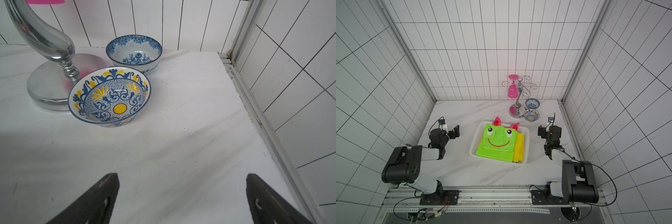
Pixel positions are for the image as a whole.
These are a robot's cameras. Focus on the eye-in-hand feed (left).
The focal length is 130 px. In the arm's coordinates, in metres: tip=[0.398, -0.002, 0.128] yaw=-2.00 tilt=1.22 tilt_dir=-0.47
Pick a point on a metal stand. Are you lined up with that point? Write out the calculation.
Metal stand: pixel (43, 84)
Going straight down, the gripper lands at: (173, 208)
Error right in the image ≈ -0.256 m
Error up in the image ≈ 0.169 m
Image right, in the arm's axes = (cos(yaw), sin(yaw)) = (cos(-2.00), sin(-2.00)) = (-0.416, -0.909)
Image up, in the arm's axes = (-sin(yaw), cos(yaw)) = (0.909, -0.416)
Move = error right × image right + error up × image up = -0.256 × (-0.416, -0.909) + 0.169 × (0.909, -0.416) = (0.260, 0.162) m
Goal = tip + move = (0.398, -0.002) + (0.260, 0.162) = (0.658, 0.160) m
Length of the move = √(0.260² + 0.162²) = 0.306 m
Lined up (within 0.02 m)? 0.306 ≥ 0.02, so no
